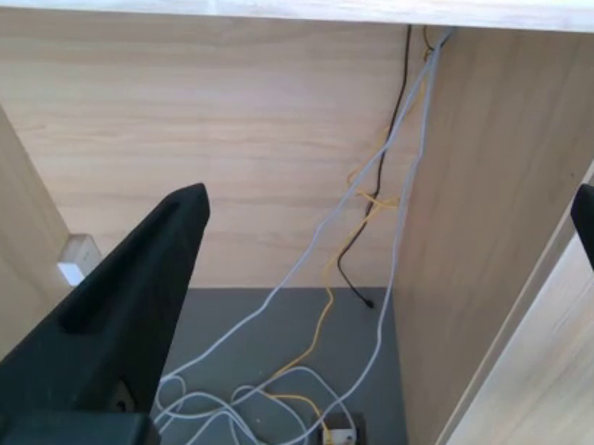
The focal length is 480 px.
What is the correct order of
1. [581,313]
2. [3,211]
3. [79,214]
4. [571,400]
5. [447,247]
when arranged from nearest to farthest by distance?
[581,313] < [571,400] < [447,247] < [3,211] < [79,214]

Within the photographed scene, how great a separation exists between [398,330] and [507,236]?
26.66 inches

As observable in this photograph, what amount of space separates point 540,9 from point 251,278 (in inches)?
40.42

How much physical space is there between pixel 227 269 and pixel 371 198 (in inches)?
16.51

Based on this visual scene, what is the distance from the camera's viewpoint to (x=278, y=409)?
41.11 inches

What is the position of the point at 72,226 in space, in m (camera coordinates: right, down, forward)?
(-0.483, 0.009, 1.100)

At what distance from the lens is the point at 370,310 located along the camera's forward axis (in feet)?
3.802

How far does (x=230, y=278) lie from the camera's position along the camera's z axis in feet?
3.982

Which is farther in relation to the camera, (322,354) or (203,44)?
(322,354)

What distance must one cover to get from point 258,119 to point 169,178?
23.6cm

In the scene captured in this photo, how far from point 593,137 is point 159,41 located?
2.154 ft

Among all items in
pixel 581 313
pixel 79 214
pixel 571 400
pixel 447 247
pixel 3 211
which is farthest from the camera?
pixel 79 214

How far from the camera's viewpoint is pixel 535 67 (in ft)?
1.377

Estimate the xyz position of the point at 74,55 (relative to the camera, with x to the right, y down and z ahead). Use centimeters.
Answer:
(-35.0, -26.4, 80.2)

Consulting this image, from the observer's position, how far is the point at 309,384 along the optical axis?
1.069 metres

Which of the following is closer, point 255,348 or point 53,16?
point 53,16

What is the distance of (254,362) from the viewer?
3.629 ft

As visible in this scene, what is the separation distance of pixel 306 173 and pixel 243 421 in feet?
1.766

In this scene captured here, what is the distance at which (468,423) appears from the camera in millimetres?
631

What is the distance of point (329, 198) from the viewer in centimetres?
99.4

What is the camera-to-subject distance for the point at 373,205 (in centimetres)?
98.9

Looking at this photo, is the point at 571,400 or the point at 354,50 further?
the point at 354,50

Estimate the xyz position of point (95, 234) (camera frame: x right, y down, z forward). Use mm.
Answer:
(-442, 28, 1117)
